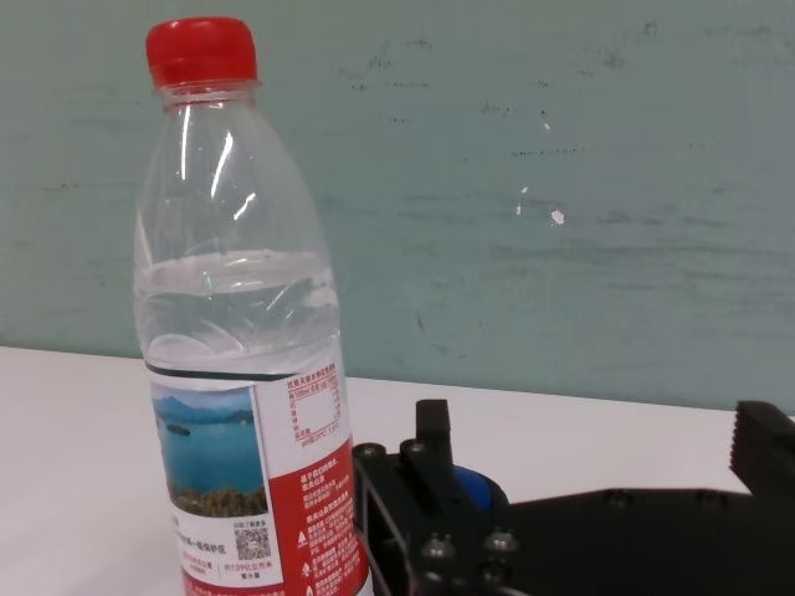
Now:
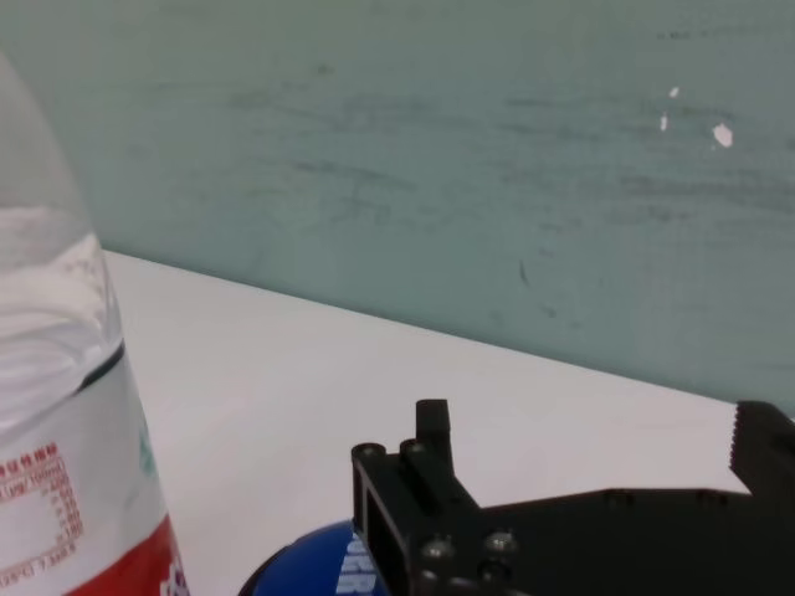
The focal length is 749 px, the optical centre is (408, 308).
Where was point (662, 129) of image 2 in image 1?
[518, 214]
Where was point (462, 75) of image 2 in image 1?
[369, 179]
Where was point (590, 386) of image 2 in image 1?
[480, 398]
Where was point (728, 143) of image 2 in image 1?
[561, 222]
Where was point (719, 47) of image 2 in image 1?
[552, 163]
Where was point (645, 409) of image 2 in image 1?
[522, 406]
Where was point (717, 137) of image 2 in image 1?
[554, 218]
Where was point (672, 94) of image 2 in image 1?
[523, 191]
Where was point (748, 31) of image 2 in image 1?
[569, 153]
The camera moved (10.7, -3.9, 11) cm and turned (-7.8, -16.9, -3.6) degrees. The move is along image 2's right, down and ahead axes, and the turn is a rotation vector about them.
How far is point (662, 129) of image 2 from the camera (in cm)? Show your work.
Match in image 1: (518, 214)
Lens distortion: small
With the camera's turn undone = (518, 214) rotated by (7.8, 16.9, 3.6) degrees = (779, 108)
Shift in x = 779 - 662 = 117 px
Pixels from centre = 779 - 408 = 371 px
Depth = (focal length × move right - pixels from centre × move ahead) / shift = (749 × 10.7 - 371 × 11) / 117 = (8014.3 - 4081) / 117 = 3933.3 / 117 = 33.6 cm
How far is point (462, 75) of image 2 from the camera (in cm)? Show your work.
Match in image 1: (369, 179)
Lens distortion: small
With the camera's turn undone = (369, 179) rotated by (7.8, 16.9, 3.6) degrees = (609, 69)
Shift in x = 609 - 462 = 147 px
Pixels from centre = 609 - 408 = 201 px
Depth = (focal length × move right - pixels from centre × move ahead) / shift = (749 × 10.7 - 201 × 11) / 147 = (8014.3 - 2211) / 147 = 5803.3 / 147 = 39.5 cm
